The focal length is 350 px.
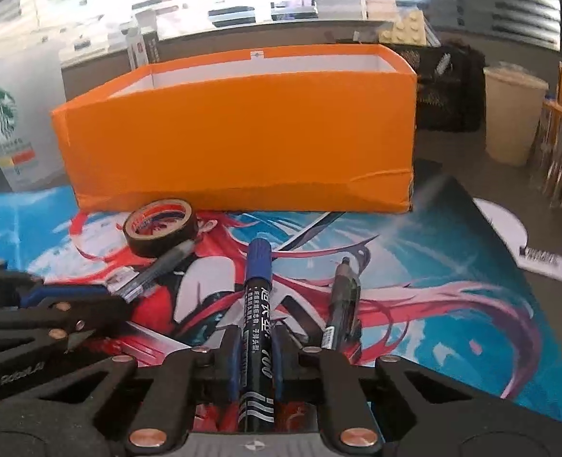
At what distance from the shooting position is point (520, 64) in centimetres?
43.1

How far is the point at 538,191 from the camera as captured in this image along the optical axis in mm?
276

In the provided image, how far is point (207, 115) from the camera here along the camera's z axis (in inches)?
9.31

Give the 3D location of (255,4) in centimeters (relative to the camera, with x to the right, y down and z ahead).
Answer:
(-3.2, -34.1, 46.8)

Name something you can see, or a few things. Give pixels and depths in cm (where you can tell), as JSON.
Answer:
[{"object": "open orange box", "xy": [246, 140], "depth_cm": 24.4}, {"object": "paper cup", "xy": [511, 114], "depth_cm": 30.6}, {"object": "tape roll", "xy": [161, 227]}, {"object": "colourful printed mat", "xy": [434, 274], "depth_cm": 20.4}, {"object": "blue-capped marker", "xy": [256, 309], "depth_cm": 14.2}]

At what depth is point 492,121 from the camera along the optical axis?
1.088 feet

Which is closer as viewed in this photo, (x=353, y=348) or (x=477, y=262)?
(x=353, y=348)

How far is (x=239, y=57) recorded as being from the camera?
39.4 cm

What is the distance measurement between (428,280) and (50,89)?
1.523 ft

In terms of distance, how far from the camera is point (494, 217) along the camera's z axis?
0.824 feet

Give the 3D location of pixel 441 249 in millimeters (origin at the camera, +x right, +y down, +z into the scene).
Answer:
(108, 13, 224)

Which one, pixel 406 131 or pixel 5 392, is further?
pixel 406 131

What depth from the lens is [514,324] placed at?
0.539 ft

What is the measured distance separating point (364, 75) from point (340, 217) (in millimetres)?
105

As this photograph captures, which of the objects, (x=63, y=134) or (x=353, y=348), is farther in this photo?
(x=63, y=134)

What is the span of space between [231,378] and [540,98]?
0.387 meters

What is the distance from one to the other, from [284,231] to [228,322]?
88 millimetres

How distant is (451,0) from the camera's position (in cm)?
41.2
